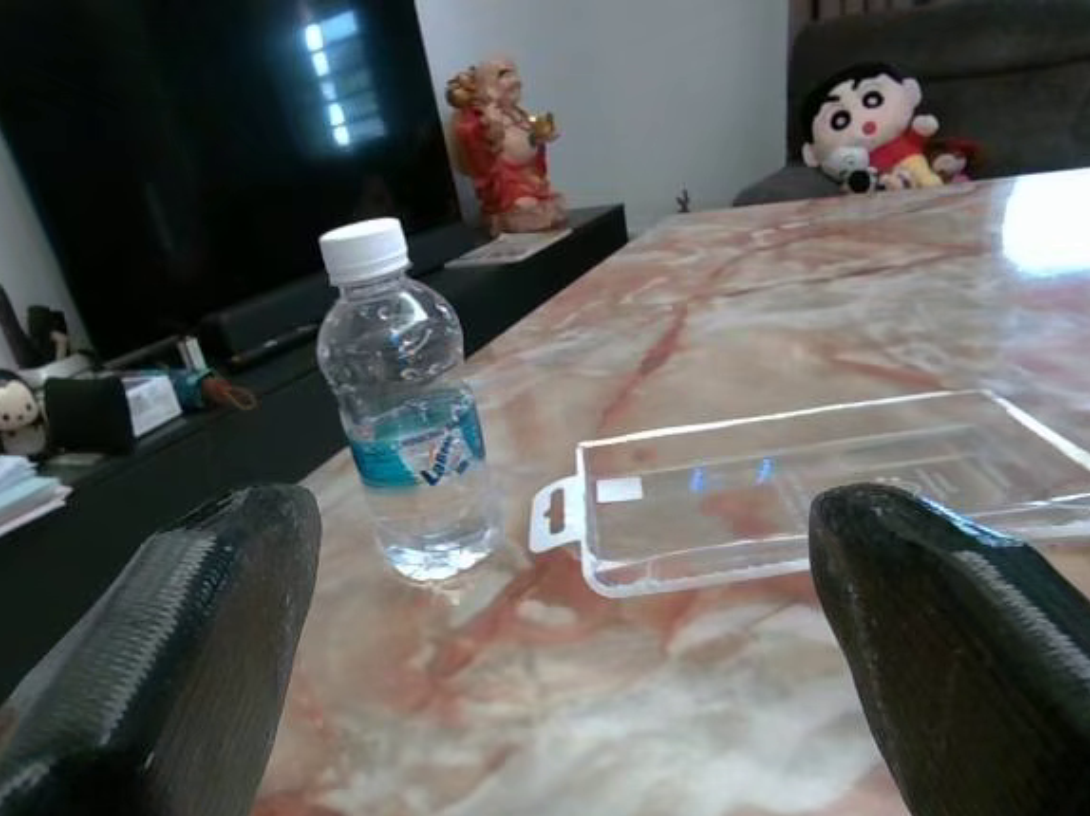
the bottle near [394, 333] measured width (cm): 5
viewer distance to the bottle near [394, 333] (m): 0.26
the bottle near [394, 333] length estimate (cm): 13
